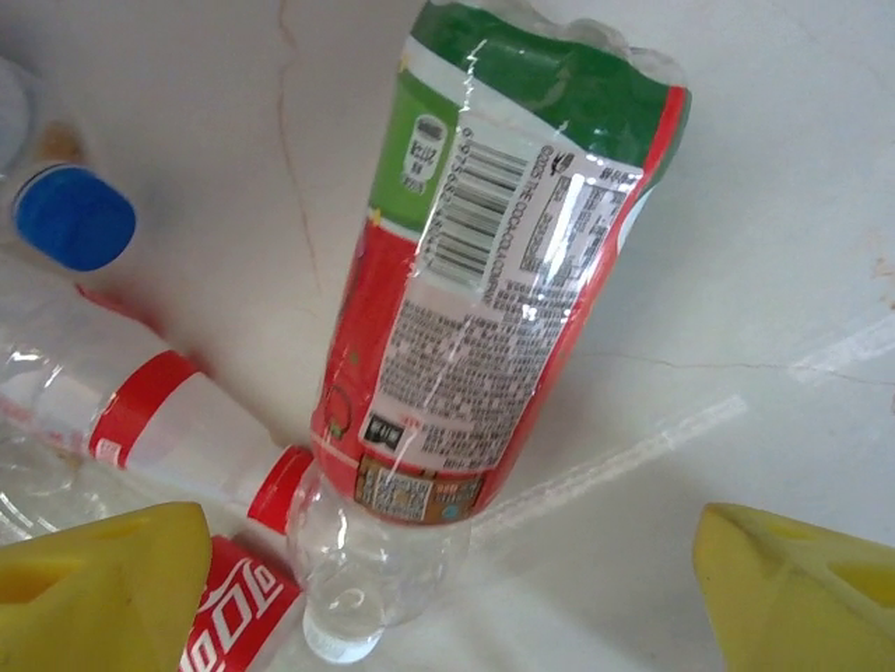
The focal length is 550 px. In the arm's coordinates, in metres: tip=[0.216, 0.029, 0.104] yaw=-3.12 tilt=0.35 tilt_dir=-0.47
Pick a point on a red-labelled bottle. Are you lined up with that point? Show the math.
Red-labelled bottle: pixel (490, 322)
Where the gripper would land: (503, 432)
Offset right in the image ≈ -0.002 m
Offset up in the image ≈ 0.028 m
Image right, in the arm's axes = (cos(yaw), sin(yaw)) = (cos(-3.12), sin(-3.12)) = (-1.000, -0.022)
Image up, in the arm's axes = (-sin(yaw), cos(yaw)) = (0.022, -1.000)
Move = offset right × image right + offset up × image up = -0.002 × (-1.000, -0.022) + 0.028 × (0.022, -1.000) = (0.003, -0.028) m
New position = tip + move = (0.216, 0.029) + (0.003, -0.028) = (0.219, 0.001) m
Distance to move = √(0.003² + (-0.028)²) = 0.028 m
Lined up (within 0.02 m)? 0.028 ≥ 0.02, so no
